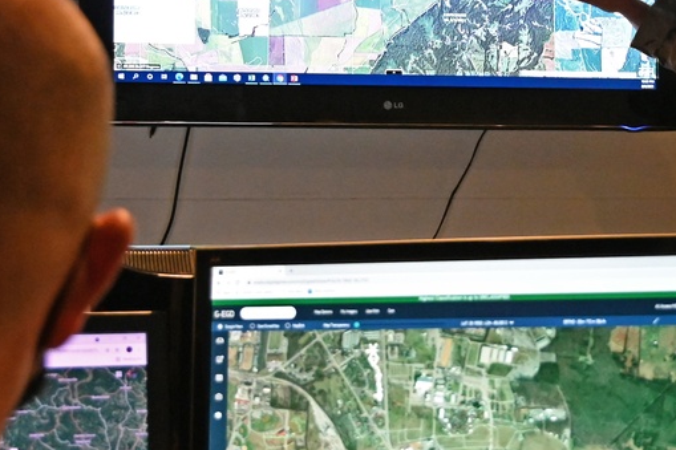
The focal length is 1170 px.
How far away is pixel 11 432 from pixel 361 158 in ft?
6.43

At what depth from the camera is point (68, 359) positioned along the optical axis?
1.19 metres

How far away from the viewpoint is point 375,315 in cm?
110

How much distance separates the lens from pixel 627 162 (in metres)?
3.13

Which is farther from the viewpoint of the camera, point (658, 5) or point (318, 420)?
point (658, 5)

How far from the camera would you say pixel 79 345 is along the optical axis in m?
1.19

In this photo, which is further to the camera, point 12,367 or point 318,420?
point 318,420

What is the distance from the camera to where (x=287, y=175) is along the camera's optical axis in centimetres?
306

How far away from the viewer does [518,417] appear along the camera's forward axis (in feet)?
3.51

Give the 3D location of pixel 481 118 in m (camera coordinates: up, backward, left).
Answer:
(0.26, -2.90, -0.36)

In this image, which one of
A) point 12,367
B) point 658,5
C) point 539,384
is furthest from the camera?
point 658,5

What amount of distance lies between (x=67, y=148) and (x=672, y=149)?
2674 mm

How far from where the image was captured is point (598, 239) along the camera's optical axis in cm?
104

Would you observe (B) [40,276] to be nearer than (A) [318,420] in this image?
Yes

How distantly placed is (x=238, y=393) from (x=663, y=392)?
394mm

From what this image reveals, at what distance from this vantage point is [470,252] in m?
1.08

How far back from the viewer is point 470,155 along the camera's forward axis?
3097 millimetres

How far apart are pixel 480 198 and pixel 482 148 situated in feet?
0.44

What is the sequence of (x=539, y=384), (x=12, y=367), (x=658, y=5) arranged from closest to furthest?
1. (x=12, y=367)
2. (x=539, y=384)
3. (x=658, y=5)

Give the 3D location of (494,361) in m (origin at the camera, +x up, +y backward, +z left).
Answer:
(-0.12, -1.08, -0.14)

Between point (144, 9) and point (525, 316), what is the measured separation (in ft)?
6.34

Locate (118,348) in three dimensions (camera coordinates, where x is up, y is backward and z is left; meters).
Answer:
(-0.12, -1.19, 0.22)

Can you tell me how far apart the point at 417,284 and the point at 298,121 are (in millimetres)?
1795
